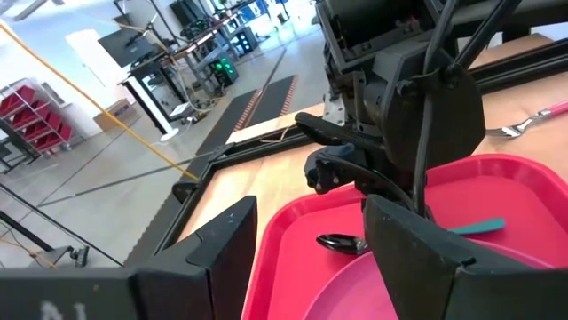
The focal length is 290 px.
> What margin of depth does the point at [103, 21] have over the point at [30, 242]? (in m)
2.34
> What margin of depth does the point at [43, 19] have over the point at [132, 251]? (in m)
2.63
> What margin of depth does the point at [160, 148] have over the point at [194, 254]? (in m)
3.91
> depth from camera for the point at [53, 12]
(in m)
4.91
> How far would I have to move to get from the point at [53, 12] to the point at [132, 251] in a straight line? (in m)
5.07
